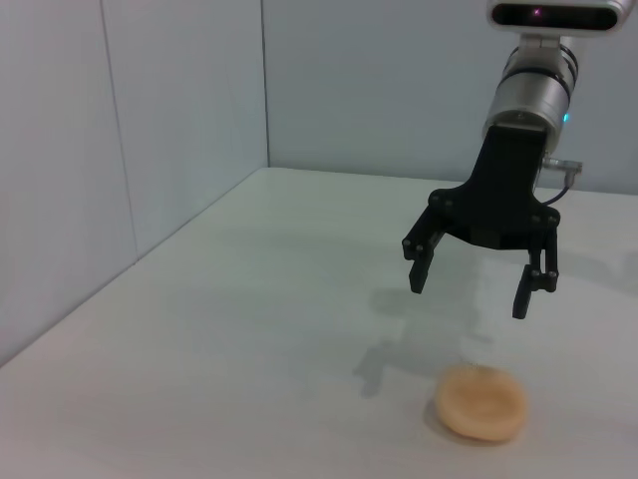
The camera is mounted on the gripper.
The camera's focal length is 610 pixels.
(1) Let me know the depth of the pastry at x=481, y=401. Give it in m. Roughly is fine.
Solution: The pastry at x=481, y=401 sits about 0.42 m away.
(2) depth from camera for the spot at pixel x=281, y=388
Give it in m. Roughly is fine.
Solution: I'd say 0.47 m.
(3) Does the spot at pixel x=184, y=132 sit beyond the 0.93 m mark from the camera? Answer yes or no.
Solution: no
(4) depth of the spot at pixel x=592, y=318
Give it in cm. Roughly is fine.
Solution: About 57 cm from the camera.
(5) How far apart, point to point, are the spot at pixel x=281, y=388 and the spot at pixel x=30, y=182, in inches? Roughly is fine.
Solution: That's roughly 10 in.
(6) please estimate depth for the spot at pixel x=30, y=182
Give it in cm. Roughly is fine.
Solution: About 50 cm from the camera.
